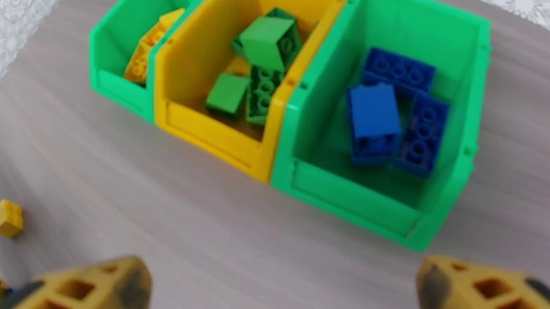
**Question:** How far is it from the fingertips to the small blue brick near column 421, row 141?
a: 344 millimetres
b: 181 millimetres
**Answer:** b: 181 millimetres

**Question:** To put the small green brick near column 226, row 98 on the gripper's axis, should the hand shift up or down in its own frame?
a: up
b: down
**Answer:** b: down

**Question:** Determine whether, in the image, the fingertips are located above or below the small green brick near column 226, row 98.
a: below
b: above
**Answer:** a: below

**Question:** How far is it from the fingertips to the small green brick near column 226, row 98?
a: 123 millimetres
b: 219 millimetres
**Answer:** b: 219 millimetres

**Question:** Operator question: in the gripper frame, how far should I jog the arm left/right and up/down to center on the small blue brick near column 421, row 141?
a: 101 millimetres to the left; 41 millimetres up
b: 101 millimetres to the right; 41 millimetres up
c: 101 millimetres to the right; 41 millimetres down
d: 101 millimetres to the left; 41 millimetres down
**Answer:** c: 101 millimetres to the right; 41 millimetres down

